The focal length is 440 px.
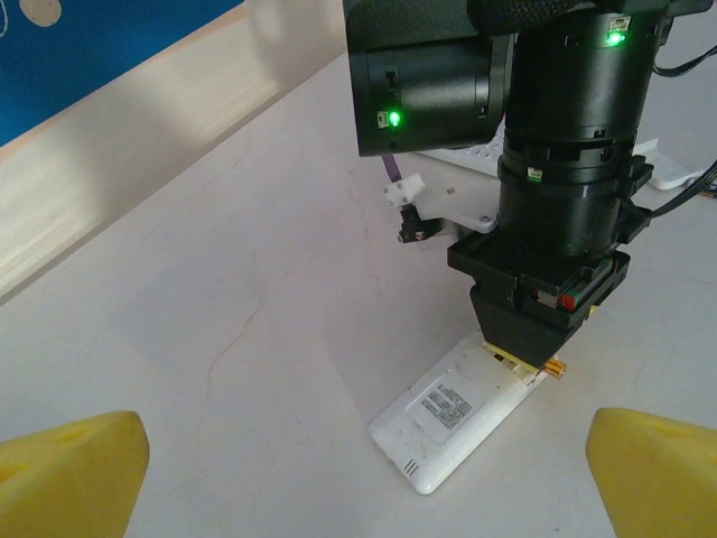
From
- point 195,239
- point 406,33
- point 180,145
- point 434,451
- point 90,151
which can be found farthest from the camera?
point 180,145

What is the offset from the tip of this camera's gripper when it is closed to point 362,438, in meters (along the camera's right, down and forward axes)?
(0.001, 0.080, 0.202)

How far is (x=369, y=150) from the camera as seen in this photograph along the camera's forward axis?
18.6 centimetres

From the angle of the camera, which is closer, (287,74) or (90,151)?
(90,151)

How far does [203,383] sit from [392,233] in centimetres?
21.0

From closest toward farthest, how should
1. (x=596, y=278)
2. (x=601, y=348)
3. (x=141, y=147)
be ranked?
(x=596, y=278), (x=601, y=348), (x=141, y=147)

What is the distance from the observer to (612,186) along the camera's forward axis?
0.631ft

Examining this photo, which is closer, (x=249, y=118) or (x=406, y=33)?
(x=406, y=33)

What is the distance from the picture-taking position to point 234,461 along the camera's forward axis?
30.8 centimetres

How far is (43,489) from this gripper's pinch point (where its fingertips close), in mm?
57

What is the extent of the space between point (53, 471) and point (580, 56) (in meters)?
0.20

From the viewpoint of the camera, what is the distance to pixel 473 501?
0.26 m

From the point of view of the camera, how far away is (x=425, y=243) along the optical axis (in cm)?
39.4

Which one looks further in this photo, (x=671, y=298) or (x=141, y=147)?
(x=141, y=147)

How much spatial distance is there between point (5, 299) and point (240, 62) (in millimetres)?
424

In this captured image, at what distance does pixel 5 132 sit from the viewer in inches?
18.16

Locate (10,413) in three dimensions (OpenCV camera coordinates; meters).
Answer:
(-0.312, 0.129, 0.390)

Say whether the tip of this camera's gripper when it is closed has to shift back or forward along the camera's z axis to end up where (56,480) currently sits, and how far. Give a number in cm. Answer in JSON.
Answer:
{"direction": "back", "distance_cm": 2.5}

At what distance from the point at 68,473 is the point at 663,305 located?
0.35 metres

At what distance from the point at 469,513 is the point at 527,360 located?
3.72 inches

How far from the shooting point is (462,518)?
251 millimetres

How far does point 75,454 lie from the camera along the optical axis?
73mm

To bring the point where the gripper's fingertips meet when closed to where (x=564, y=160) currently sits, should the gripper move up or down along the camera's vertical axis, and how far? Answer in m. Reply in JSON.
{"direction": "up", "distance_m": 0.081}

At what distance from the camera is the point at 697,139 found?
0.39 meters

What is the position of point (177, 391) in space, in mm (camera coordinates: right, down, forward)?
(-149, 101, 358)

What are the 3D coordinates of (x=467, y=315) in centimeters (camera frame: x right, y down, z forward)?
(8.3, 3.6, 33.6)

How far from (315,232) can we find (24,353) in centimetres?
31.5
